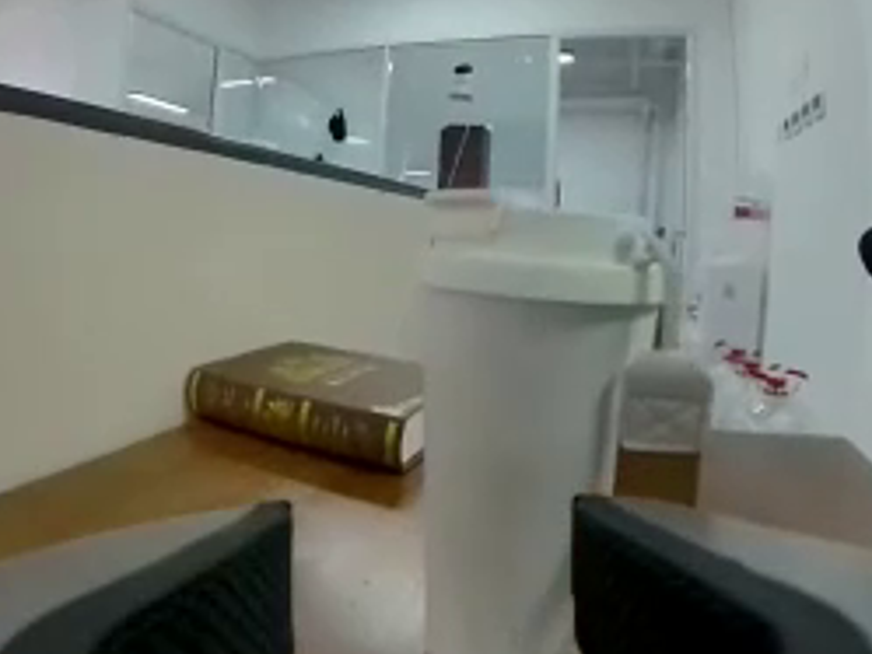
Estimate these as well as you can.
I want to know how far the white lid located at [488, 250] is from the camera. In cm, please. 15.2 centimeters
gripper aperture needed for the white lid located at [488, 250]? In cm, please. 2.4 centimeters
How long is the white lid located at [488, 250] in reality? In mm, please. 68 millimeters
